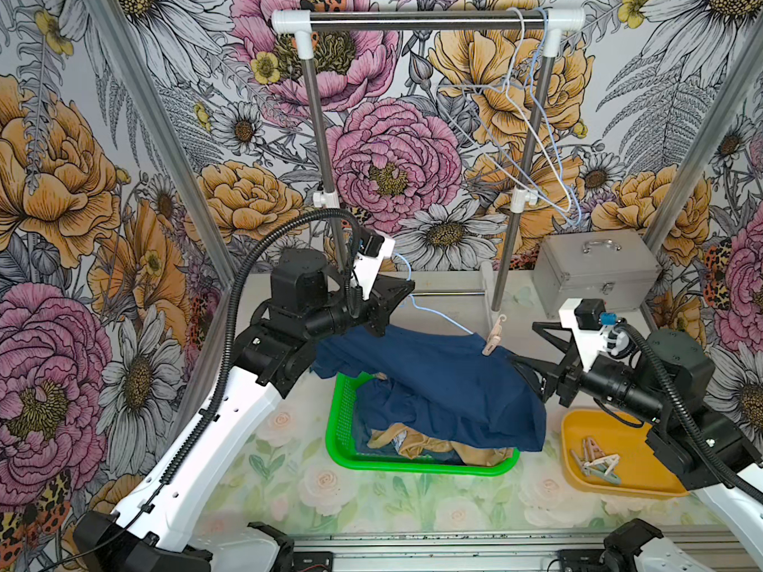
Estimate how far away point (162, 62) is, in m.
0.84
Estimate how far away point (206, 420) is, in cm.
44.3
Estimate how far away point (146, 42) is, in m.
0.81
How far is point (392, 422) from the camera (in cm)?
81.9
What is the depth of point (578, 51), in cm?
83.2
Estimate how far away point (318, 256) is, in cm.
52.4
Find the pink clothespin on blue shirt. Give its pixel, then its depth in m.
(593, 449), 0.887 m
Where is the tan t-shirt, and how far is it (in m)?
(409, 445), 0.804 m
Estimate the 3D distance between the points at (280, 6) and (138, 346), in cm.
70.7
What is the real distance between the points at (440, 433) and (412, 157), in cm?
62.7
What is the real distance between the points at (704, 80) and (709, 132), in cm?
11.0
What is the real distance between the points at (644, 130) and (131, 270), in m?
1.13
